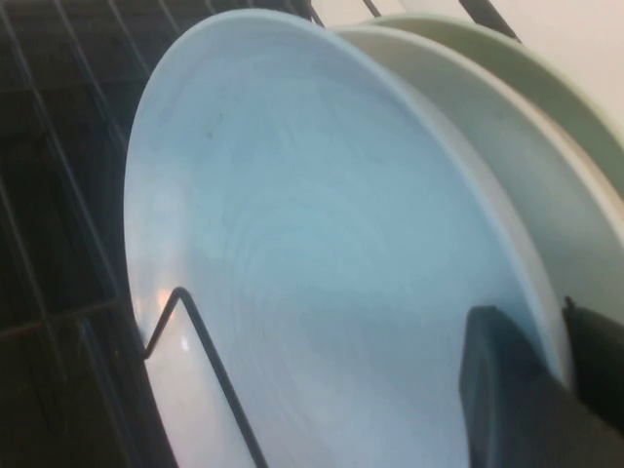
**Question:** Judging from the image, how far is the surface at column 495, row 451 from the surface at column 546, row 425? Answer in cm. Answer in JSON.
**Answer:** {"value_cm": 1.0}

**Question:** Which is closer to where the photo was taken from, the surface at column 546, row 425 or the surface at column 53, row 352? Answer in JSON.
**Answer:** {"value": "surface at column 546, row 425"}

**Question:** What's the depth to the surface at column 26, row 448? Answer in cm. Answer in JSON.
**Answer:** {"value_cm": 23.3}

